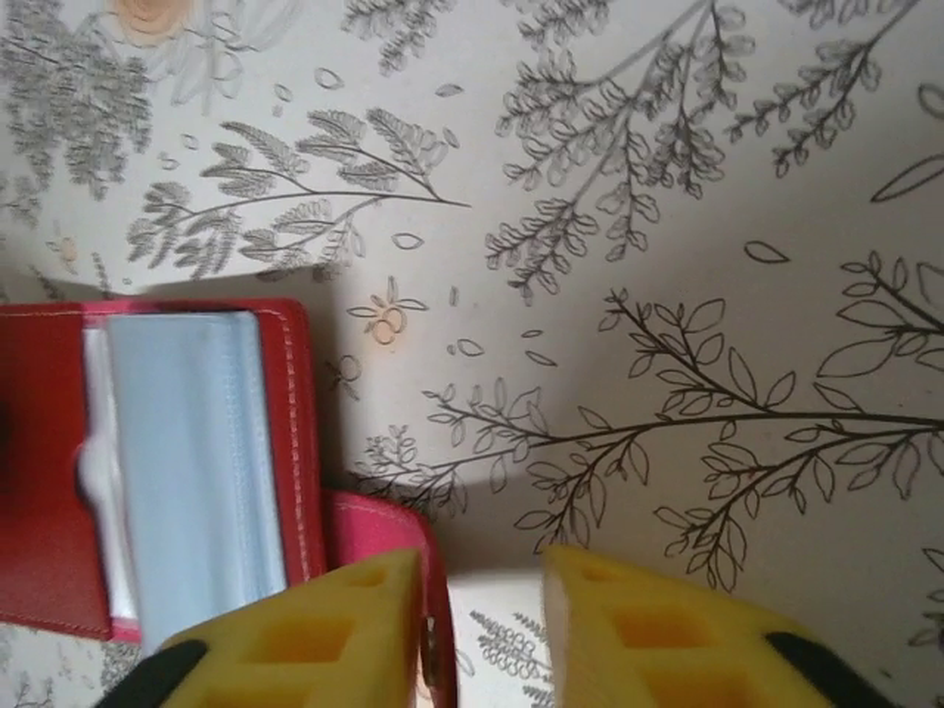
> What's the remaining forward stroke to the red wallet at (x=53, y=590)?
It's 0.062 m.
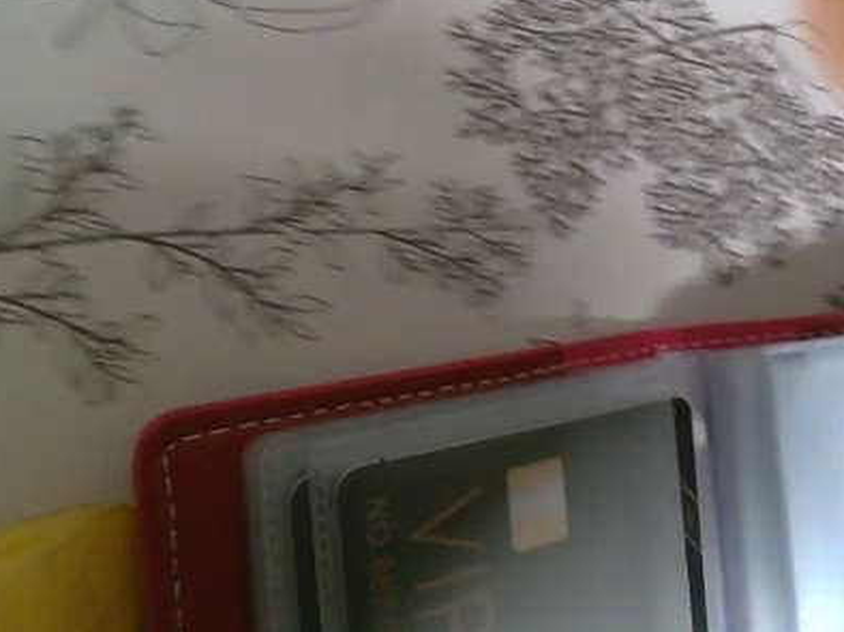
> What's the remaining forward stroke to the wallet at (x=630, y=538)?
It's 0.011 m.
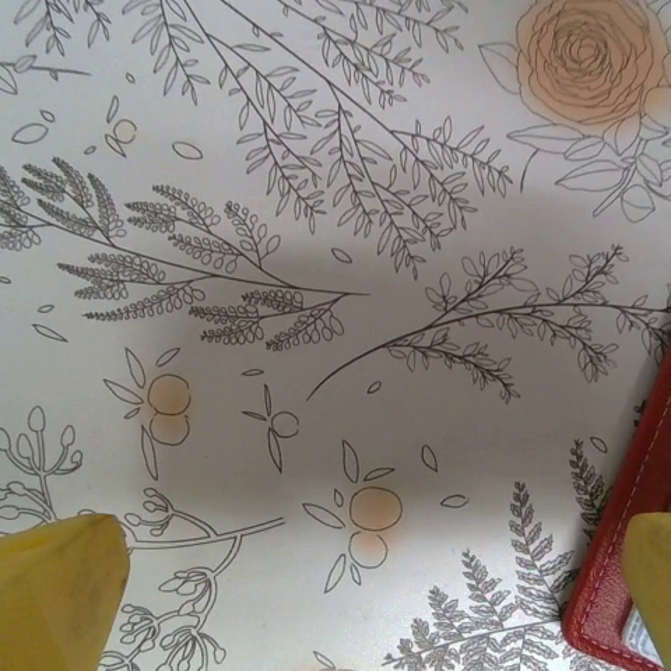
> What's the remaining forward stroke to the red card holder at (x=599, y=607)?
It's 0.020 m.
